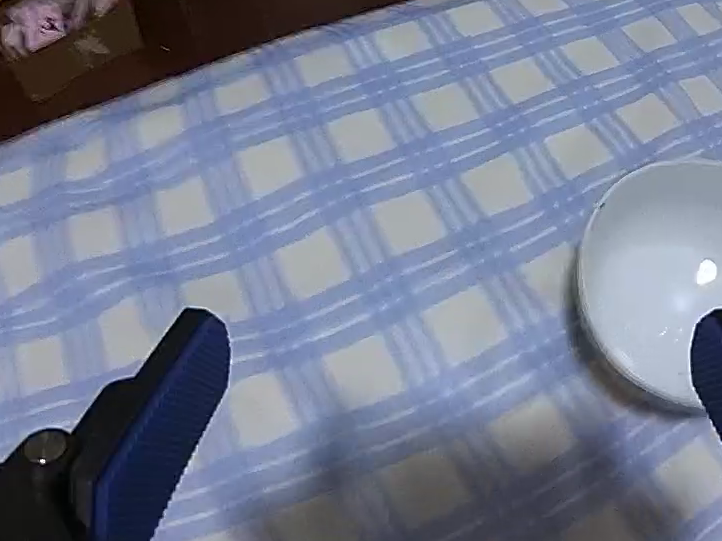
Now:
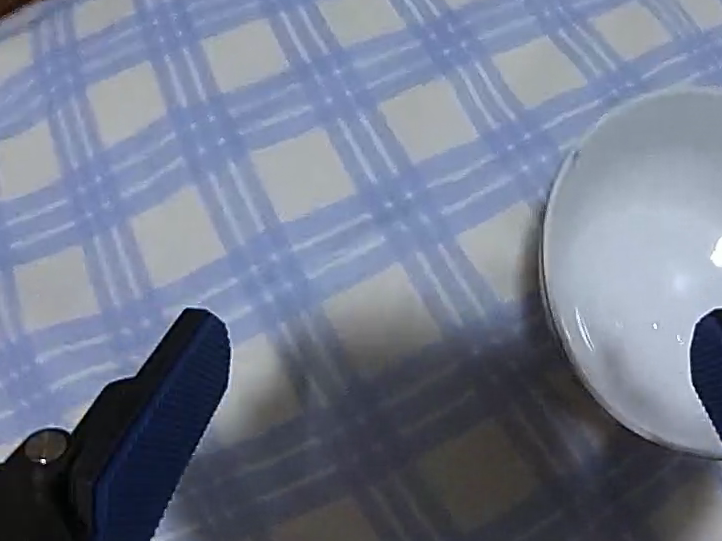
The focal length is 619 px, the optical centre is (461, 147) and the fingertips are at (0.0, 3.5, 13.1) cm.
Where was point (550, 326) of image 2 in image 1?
[586, 328]
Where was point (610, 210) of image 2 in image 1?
[628, 246]
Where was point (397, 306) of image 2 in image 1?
[476, 315]
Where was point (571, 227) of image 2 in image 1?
[599, 257]
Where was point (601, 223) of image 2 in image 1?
[622, 255]
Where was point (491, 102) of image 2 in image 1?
[543, 173]
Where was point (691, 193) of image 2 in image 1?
[687, 235]
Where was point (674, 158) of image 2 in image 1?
[676, 209]
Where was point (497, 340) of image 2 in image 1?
[548, 339]
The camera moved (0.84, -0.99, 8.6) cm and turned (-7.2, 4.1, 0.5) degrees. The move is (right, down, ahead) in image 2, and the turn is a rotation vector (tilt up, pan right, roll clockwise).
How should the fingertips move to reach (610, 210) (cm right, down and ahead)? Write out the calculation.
Match in image 1: (628, 246)
Lens distortion: too large to triangulate
Depth: about 19.5 cm
Right of the camera = (x - centre x) * depth / focal length = (610 - 461) * 19.5 / 619 = 4.7 cm
Down from the camera = (y - centre y) * depth / focal length = (210 - 147) * 19.5 / 619 = 2.0 cm
Offset = (right, down, depth) - fingertips = (4.7, 2.0, 19.5) - (0.0, 3.5, 13.1) = (4.7, -1.5, 6.4) cm
Between the fingers? no
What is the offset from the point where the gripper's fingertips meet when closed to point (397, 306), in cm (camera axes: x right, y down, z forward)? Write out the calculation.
Match in image 1: (476, 315)
Lens distortion: small
Corrected for the turn = (476, 315) rotated by (7.2, -4.1, -0.5) degrees = (433, 234)
Disparity in y = 234 - 306 = -72 px
Pixels from centre = 234 - 147 = 87 px
Depth = (focal length * move down - pixels from centre * move ahead) / disparity = (619 * (-0.99) - 87 * 8.6) / (-72) = (-612.81 - 748.2) / (-72) = -1361.01 / (-72) = 18.9 cm
Right of the camera: about -2.0 cm
Down from the camera: about 5.0 cm
Offset = (right, down, depth) - fingertips = (-2.0, 5.0, 18.9) - (0.0, 3.5, 13.1) = (-2.0, 1.5, 5.8) cm
Between the fingers? no
